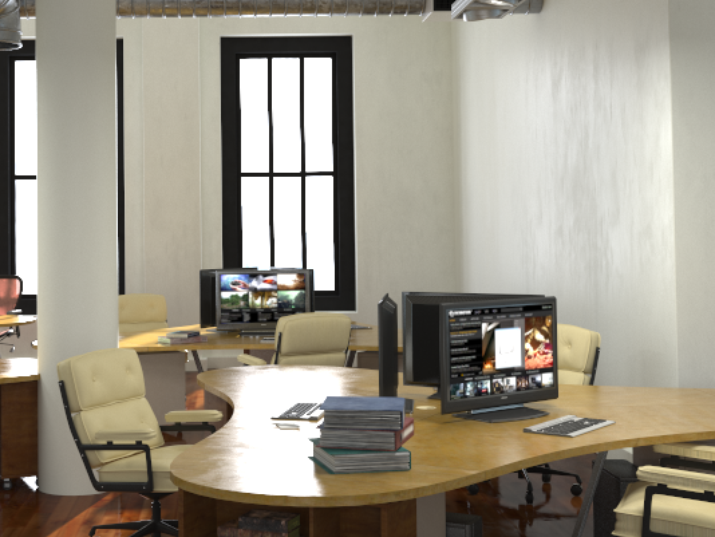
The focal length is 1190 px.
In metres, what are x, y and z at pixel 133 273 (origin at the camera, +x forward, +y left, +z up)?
(13.87, 2.65, -0.07)

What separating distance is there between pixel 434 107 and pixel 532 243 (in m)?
3.92

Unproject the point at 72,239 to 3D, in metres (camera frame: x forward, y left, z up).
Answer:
(7.28, 1.78, 0.18)

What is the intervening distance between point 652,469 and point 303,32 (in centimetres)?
999

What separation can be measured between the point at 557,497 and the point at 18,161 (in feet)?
48.1

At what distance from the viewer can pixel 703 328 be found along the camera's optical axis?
7.45 m

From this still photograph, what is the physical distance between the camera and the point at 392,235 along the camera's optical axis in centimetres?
1420

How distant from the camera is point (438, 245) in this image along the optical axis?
46.8 ft

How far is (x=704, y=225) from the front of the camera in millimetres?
7429

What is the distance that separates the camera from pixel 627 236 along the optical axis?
824cm

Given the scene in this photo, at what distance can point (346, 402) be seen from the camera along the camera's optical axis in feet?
15.4

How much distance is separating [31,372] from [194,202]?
21.0 ft

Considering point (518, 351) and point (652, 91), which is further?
point (652, 91)

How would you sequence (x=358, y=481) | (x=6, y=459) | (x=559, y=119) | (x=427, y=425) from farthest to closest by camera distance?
(x=559, y=119)
(x=6, y=459)
(x=427, y=425)
(x=358, y=481)

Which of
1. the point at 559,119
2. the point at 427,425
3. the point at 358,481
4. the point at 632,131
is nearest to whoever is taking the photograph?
the point at 358,481

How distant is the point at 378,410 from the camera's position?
14.8ft

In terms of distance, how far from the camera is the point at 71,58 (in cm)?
725

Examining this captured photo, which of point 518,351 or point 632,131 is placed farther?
point 632,131

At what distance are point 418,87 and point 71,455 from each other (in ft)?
26.3

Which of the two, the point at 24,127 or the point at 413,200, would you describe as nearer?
the point at 413,200

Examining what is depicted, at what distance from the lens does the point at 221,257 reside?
1398 cm

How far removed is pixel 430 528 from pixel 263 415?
3.93ft

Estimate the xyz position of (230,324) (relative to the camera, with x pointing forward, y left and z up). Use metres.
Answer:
(10.06, 1.08, -0.48)
